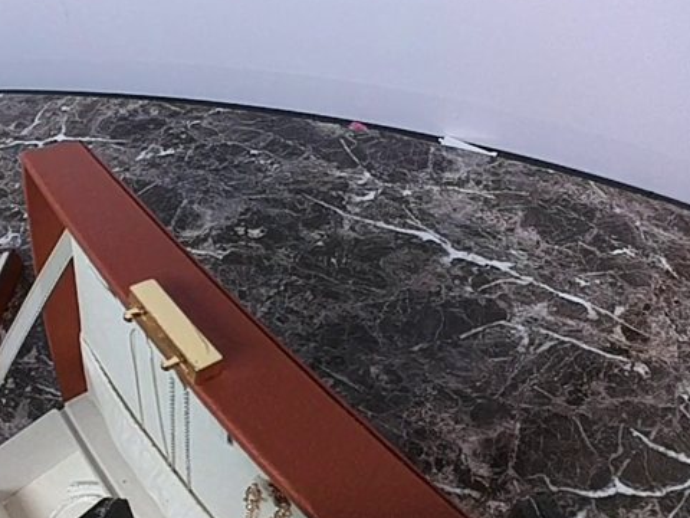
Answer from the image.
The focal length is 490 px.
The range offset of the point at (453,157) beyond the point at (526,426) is 0.172 metres.
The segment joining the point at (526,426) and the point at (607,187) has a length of 0.293 metres.
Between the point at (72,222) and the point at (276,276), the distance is 0.251 metres.
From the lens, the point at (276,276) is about 0.395 metres away.
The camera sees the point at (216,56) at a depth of 0.527 metres.
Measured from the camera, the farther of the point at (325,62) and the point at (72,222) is the point at (325,62).
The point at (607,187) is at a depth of 0.477 metres.
